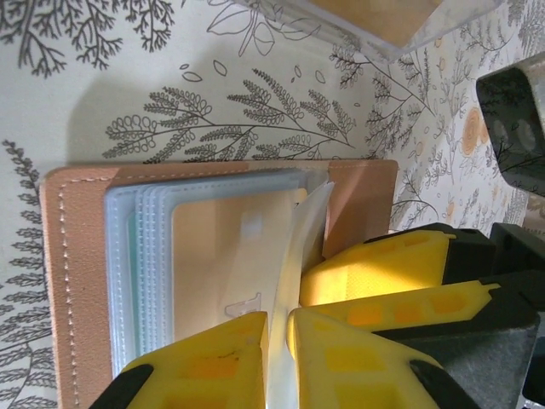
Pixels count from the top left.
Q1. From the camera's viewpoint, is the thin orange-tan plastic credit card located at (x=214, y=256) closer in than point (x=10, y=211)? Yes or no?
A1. No

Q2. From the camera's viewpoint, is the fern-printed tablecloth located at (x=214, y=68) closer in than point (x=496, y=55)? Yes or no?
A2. Yes

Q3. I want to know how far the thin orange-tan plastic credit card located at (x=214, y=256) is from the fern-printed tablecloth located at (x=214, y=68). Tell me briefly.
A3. Close to 0.056 m.

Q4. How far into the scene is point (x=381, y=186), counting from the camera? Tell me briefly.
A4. Point (x=381, y=186) sits about 0.171 m away.

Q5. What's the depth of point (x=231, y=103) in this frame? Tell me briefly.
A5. The depth is 0.107 m.

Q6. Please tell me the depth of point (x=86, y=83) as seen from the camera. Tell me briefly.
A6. Roughly 0.078 m.

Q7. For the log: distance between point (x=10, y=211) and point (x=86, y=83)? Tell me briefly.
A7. Around 0.034 m.

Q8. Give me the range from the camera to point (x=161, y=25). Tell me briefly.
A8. Maybe 0.087 m.

